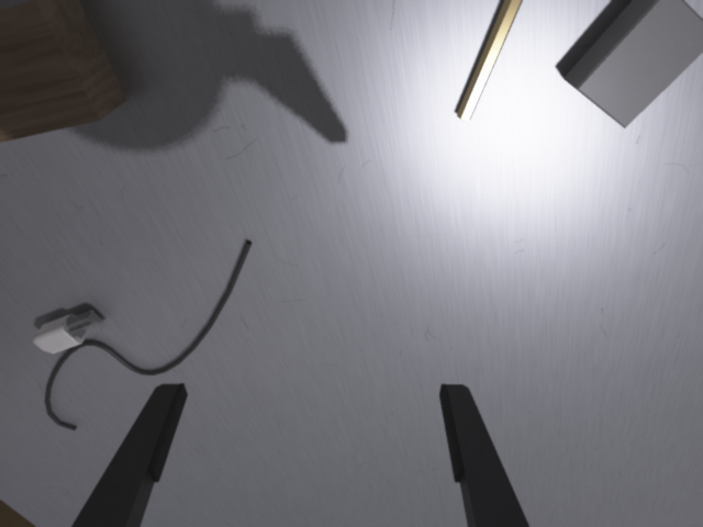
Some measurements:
Is the block at <638, 57> at less than 300 millimetres from the camera? Yes.
Is the plug at <68, 332> at less than 600 millimetres from the camera? Yes.
Is the spot at pixel <91, 71> at less than 110 millimetres from the camera? No.
Is the spot at pixel <660, 272> at less than 300 millimetres from the camera? Yes.
Is the spot at pixel <96, 246> at less than 580 millimetres from the camera? Yes.
Is the spot at pixel <422, 253> at less than 600 millimetres from the camera? Yes.
Report the depth value at the spot at pixel <89, 180>. A rough figure will do. Write numbers in words. Two hundred twelve millimetres.
